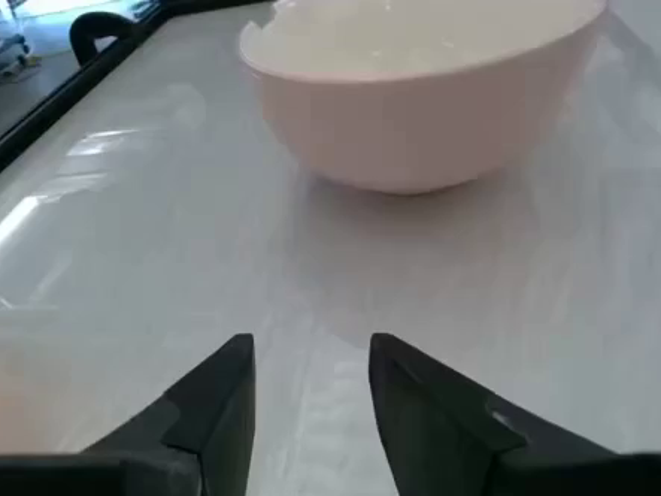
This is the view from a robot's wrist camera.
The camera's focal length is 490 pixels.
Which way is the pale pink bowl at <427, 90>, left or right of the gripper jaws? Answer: right
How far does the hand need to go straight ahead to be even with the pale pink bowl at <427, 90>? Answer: 118 millimeters
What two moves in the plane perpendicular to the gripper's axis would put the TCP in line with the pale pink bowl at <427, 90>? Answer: 56 millimeters right / 58 millimeters up
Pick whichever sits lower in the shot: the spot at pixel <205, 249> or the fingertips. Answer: the fingertips
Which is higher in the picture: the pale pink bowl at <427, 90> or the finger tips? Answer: the pale pink bowl at <427, 90>
